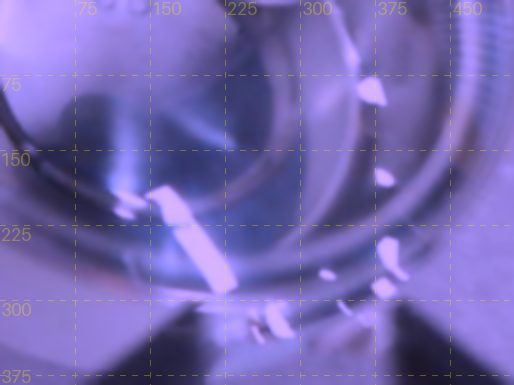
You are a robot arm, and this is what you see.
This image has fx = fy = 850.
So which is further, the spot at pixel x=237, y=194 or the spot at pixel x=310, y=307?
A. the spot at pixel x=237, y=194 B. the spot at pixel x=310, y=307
A.
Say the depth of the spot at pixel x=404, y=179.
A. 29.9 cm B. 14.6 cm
A.
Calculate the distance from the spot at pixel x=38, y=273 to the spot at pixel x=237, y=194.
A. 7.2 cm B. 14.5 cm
B.
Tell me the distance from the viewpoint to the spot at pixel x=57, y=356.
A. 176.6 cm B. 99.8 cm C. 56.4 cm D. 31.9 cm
D.
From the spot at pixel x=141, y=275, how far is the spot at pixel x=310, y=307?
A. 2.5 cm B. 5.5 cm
B.
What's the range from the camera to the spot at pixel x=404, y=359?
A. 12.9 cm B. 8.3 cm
A.
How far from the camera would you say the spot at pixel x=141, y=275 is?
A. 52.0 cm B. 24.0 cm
B.
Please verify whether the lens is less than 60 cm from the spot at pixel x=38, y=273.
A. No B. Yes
B.
